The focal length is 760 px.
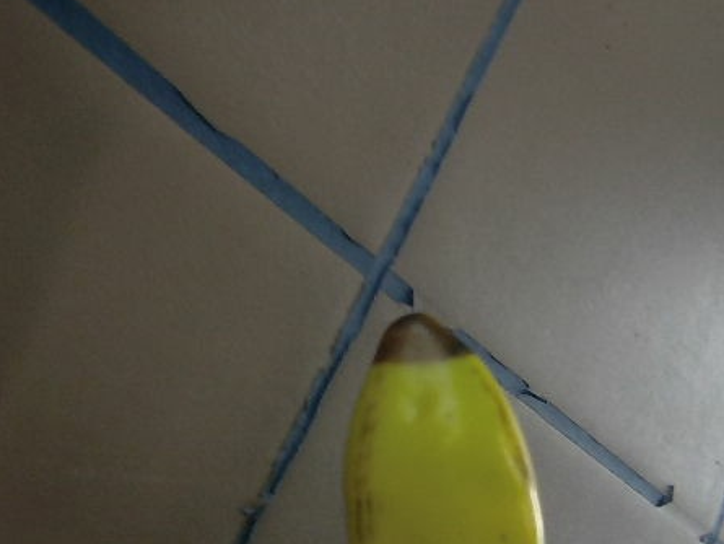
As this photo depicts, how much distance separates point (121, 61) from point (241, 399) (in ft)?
0.437

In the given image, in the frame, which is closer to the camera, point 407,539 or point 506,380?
point 407,539

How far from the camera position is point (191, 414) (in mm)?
288

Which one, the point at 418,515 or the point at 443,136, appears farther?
the point at 443,136

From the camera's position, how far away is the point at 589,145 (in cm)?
43.7

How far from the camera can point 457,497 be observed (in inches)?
5.19

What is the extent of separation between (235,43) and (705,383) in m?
0.463

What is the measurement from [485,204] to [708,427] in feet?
1.086

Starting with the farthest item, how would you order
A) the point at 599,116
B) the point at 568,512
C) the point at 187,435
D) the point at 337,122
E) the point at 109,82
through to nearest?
the point at 568,512 → the point at 599,116 → the point at 337,122 → the point at 187,435 → the point at 109,82

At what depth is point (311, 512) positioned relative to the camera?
1.095ft

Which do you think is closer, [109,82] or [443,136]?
[109,82]

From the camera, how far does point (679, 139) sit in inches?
19.87

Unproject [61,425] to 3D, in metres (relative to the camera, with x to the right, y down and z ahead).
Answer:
(-0.101, 0.052, 0.256)

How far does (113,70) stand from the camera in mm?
253

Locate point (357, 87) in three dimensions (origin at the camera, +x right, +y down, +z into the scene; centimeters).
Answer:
(-0.2, -7.8, 32.0)

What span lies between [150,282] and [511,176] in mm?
204

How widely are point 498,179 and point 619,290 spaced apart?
0.472 feet

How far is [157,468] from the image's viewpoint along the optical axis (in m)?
0.282

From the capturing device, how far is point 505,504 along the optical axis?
13.4 cm

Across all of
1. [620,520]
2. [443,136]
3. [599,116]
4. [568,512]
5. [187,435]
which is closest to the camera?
[187,435]

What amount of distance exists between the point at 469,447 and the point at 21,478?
0.580 feet

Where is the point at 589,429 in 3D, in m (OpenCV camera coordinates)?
(0.146, 0.101, 0.478)

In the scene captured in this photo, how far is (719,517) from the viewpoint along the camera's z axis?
0.597 meters
